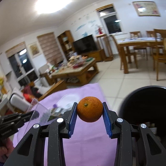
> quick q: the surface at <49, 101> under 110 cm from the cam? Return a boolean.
true
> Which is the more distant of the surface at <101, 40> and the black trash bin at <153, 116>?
It would be the surface at <101, 40>.
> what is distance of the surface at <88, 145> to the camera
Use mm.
177 mm, roughly.
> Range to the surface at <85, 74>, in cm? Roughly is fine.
Estimated at 207 cm.
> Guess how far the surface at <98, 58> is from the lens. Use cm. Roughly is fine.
I'd say 323 cm.
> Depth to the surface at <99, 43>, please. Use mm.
Its depth is about 2933 mm.
